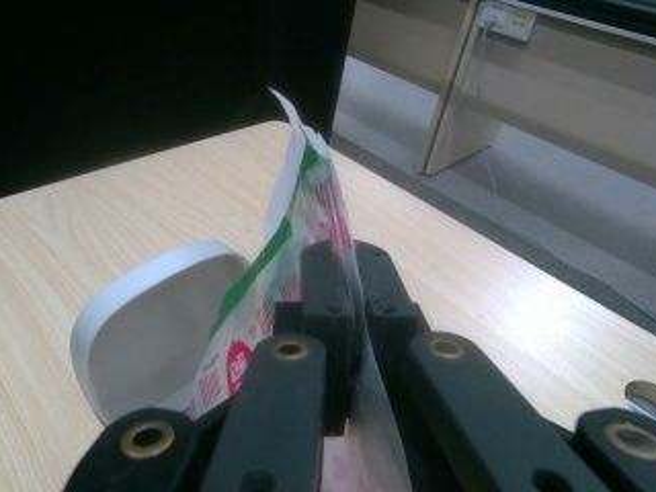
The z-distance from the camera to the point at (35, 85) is 28.2 inches.
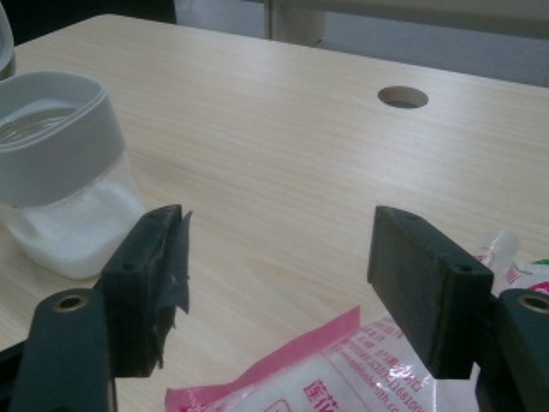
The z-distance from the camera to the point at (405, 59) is 79.3 inches.
